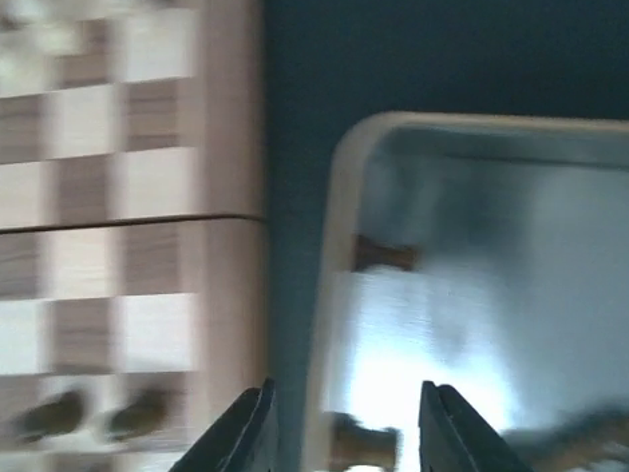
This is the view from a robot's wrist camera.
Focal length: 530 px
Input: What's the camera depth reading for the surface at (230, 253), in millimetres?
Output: The distance between the lens and the surface at (230, 253) is 202 millimeters.
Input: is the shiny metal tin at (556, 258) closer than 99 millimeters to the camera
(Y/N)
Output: N
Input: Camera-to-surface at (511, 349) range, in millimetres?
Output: Along the camera's viewing axis, the surface at (511, 349) is 202 millimeters out.
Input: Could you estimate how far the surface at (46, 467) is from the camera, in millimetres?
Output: The picture puts the surface at (46, 467) at a depth of 208 millimeters.
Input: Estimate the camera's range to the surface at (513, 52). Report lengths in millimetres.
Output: In camera coordinates, the surface at (513, 52) has a depth of 215 millimeters.
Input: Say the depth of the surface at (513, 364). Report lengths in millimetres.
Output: From where the picture was taken, the surface at (513, 364) is about 201 millimeters away.
